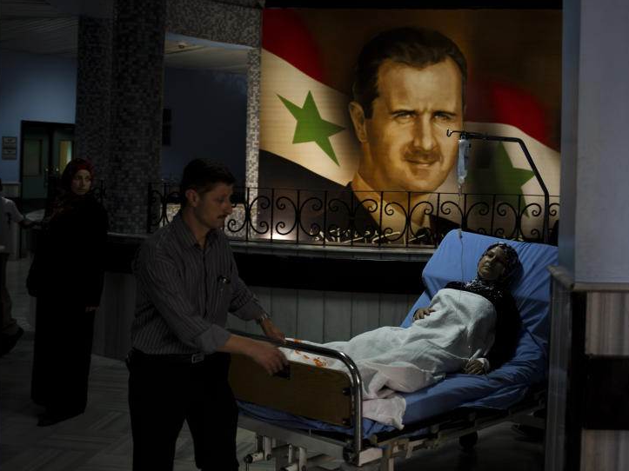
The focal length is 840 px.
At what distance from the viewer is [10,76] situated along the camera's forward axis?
56.6 feet

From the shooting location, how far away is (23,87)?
17.5 meters

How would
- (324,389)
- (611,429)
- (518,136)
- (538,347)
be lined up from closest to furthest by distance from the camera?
1. (611,429)
2. (324,389)
3. (538,347)
4. (518,136)

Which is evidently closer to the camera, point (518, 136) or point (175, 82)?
point (518, 136)

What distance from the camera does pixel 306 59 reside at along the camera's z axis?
10.8m

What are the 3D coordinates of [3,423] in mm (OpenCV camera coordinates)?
(-1934, 1174, 5347)

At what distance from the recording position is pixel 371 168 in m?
10.7

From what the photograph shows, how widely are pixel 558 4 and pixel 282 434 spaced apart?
823 centimetres

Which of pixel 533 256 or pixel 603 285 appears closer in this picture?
pixel 603 285

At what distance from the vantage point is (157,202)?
310 inches

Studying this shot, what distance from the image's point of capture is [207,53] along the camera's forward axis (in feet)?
51.9

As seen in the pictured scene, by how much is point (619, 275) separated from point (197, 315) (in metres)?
1.38

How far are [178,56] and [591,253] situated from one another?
48.8 ft

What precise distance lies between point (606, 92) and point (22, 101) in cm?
1659

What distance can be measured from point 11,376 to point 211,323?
409 centimetres

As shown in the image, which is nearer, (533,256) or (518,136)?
(533,256)

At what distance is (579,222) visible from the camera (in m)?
2.55

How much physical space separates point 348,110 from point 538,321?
643cm

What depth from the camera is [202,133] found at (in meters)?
19.1

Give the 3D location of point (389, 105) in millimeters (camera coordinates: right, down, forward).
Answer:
(943, -1639, 10564)

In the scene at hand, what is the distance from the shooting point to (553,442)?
9.16 ft

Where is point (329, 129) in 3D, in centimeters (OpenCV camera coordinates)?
(19, -136, 1074)

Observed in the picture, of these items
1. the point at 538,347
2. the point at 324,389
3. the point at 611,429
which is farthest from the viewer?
the point at 538,347
